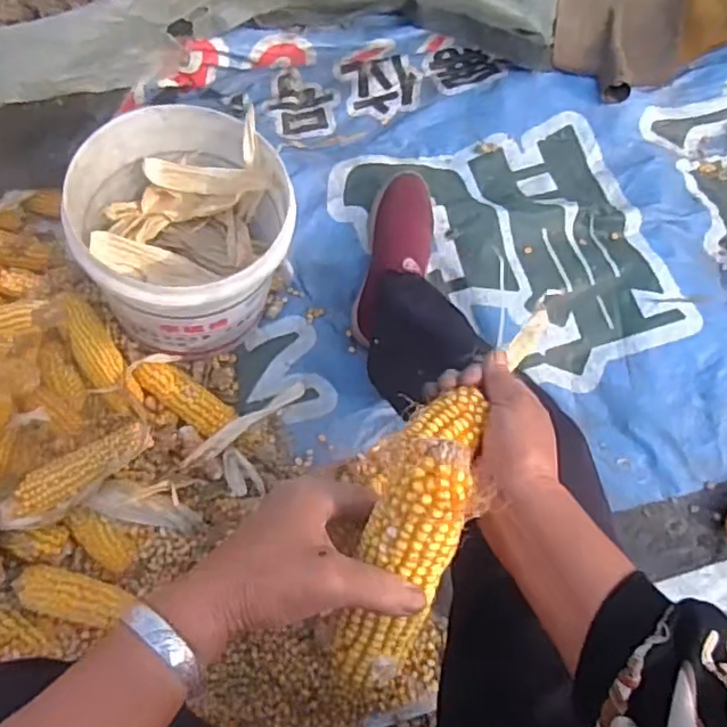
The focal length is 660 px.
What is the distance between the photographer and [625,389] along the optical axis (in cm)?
101.7

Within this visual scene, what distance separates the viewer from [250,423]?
35.08 inches

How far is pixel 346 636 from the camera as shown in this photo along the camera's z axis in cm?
39.0

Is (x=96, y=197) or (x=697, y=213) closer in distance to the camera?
(x=96, y=197)

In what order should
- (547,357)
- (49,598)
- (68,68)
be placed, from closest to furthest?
(49,598) → (68,68) → (547,357)

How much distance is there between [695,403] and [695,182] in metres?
0.389

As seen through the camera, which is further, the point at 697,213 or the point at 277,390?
the point at 697,213

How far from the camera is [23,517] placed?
748mm

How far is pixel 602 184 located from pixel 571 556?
0.839m

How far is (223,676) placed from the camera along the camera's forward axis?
0.793 meters

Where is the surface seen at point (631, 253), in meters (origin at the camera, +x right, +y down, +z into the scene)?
(0.420, -0.175, 1.052)

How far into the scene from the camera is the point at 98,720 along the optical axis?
0.306m

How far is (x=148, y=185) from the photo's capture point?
0.881 m

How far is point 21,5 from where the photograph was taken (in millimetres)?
1063

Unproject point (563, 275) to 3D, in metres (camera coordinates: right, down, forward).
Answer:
(0.304, -0.137, 1.018)

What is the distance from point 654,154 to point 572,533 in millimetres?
884

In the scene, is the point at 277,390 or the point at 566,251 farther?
the point at 566,251

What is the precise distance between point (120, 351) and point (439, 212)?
513 millimetres

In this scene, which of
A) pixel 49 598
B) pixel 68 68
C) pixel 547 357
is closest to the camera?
pixel 49 598

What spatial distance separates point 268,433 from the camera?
906mm

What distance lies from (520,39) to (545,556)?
89.8 centimetres

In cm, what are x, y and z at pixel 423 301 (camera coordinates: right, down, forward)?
(7.4, -7.9, 82.2)

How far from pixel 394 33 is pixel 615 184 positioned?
0.434 metres
